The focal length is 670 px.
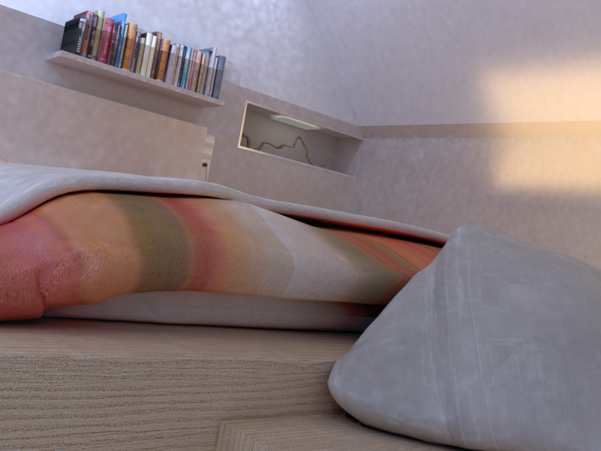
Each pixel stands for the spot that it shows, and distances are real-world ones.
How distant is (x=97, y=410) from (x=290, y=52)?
3.99 metres

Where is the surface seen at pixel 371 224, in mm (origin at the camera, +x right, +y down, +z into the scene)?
(106, -1, 999)

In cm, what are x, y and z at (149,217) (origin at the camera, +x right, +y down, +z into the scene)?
(-15, -1, 65)

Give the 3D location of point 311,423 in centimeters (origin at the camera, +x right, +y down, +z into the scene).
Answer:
(1, 18, 61)

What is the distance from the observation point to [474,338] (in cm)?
65

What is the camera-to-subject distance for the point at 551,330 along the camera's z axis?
2.11 ft

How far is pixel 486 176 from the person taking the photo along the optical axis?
388cm

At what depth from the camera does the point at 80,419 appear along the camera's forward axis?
19.8 inches

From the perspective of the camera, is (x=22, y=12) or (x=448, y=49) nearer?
(x=22, y=12)

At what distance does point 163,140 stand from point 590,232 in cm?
232

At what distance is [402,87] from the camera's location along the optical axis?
13.7ft

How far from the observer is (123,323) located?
2.17 feet

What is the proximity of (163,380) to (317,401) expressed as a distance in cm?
17

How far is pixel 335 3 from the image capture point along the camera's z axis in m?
4.15

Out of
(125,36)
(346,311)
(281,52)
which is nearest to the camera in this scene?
(346,311)

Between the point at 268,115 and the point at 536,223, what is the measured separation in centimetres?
194

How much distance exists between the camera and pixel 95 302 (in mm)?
600

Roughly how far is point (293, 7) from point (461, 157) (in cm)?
145

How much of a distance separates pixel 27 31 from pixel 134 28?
1.66ft

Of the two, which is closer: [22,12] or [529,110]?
[22,12]

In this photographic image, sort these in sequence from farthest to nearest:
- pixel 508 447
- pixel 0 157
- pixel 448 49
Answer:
pixel 448 49 > pixel 0 157 > pixel 508 447

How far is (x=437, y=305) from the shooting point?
71 cm

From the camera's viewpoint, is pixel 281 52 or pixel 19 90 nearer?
pixel 19 90
